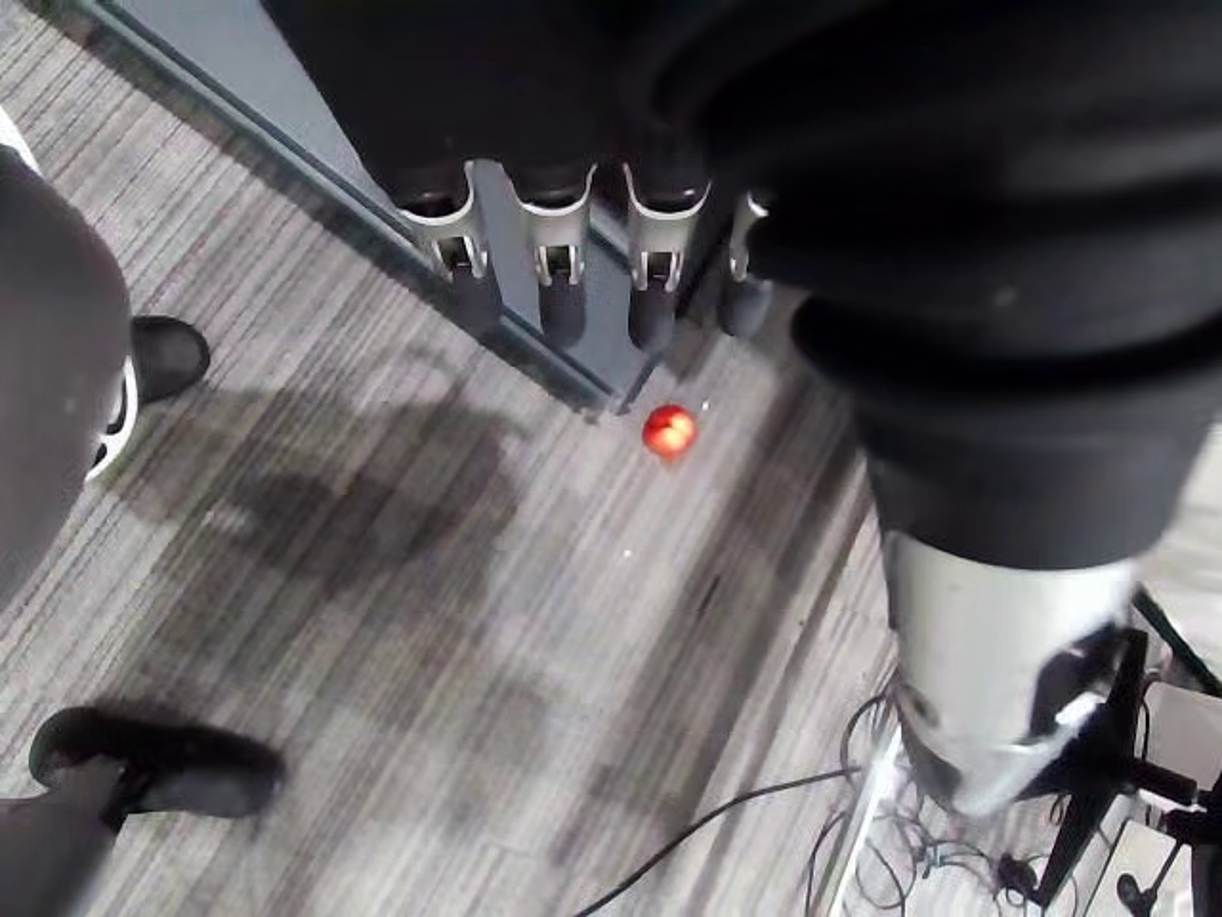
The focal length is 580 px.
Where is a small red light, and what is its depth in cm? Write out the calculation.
Position in the image: (669, 434)
Endpoints: (651, 449), (688, 412)
Span in pixels = sqrt((688 - 651)^2 + (449 - 412)^2) = 52 px
Real span: about 6.1 cm
Depth = focal length * real span / span in pixels = 580 * 6.1 / 52 = 68.0 cm
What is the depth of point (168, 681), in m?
0.53
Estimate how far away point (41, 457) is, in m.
0.18
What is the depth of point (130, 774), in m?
0.47
